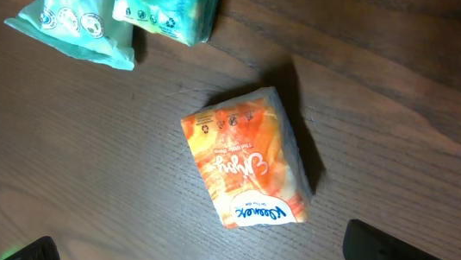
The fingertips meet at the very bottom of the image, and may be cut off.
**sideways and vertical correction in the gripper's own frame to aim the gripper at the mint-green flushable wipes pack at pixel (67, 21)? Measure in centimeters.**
The gripper should go 7.3 cm left and 7.2 cm up.

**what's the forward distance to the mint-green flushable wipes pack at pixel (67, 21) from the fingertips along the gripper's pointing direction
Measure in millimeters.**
That'd be 104 mm.

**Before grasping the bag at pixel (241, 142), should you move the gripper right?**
yes

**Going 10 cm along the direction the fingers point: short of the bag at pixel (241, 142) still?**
no

